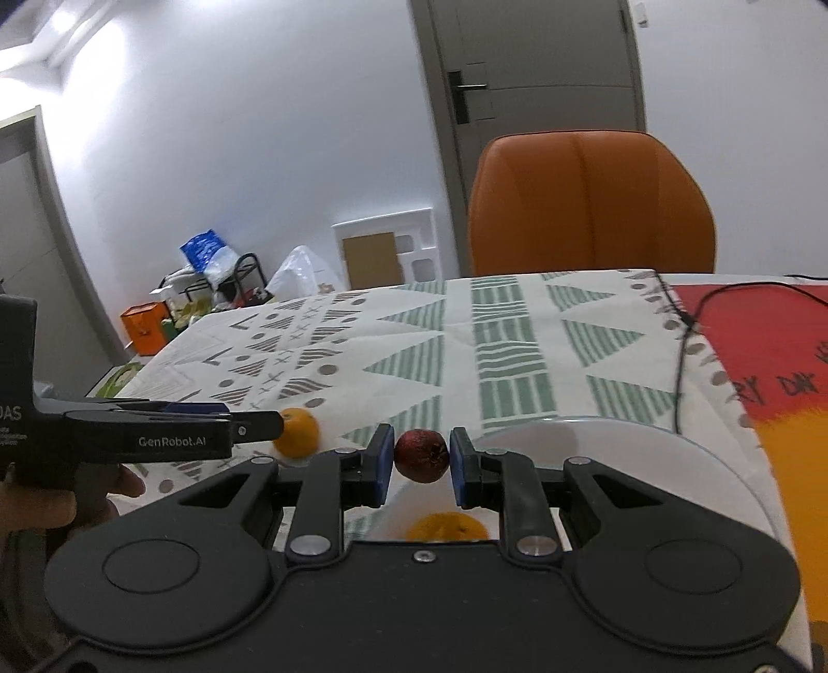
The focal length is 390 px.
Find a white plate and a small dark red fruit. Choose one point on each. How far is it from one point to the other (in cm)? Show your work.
White plate: at (671, 456), depth ≈ 17.2 cm
Small dark red fruit: at (422, 456), depth ≈ 12.0 cm
Offset across the image ≈ 13.7 cm
Depth offset = 17.2 − 12.0 = 5.2 cm
Distance = √(offset across the image² + depth offset²) = √(13.7² + 5.2²) = 14.7 cm
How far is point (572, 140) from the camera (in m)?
0.62
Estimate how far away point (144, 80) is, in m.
1.28
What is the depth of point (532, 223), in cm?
62.2
